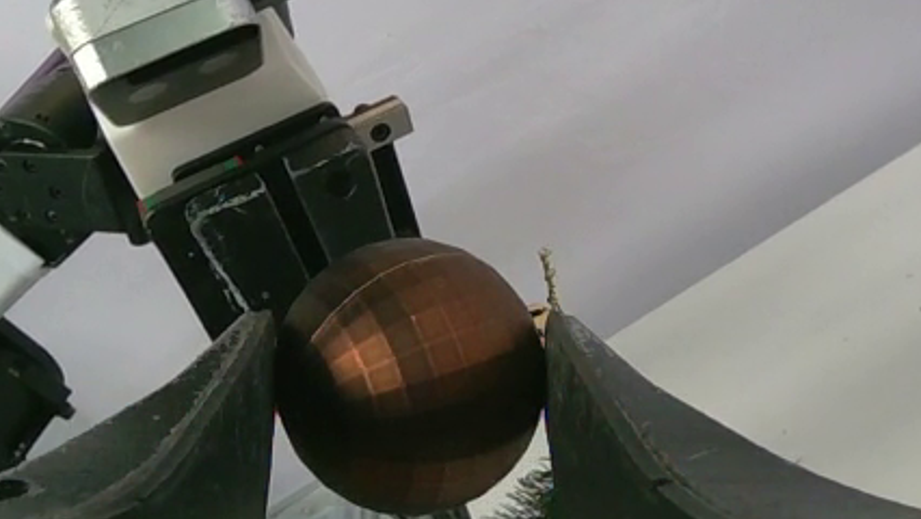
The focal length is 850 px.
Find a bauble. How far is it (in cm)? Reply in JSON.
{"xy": [411, 405], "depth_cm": 13.1}
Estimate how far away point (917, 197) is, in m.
0.722
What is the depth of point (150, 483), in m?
0.076
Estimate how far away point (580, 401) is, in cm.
10.7
